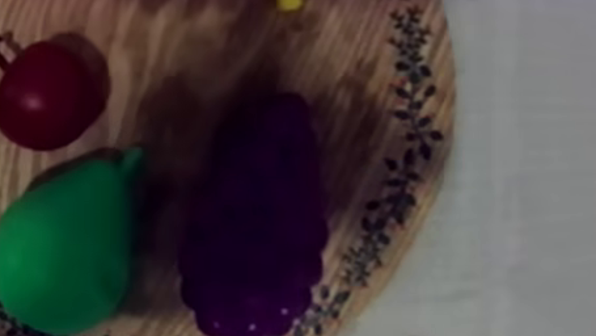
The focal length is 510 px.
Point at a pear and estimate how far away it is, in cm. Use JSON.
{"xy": [64, 246], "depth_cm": 18.1}
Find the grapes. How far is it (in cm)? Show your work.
Position in the image: (254, 235)
Opposite edges: (187, 220), (322, 250)
Apparent size = √((322 - 187)² + (250 - 220)²) = 138 px
Physical size ≈ 5.9 cm
Distance from the camera = focal length × physical size / apparent size = 510 × 5.9 / 138 = 21.8 cm
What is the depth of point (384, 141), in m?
0.244
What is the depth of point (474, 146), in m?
0.261
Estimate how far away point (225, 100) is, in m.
0.230
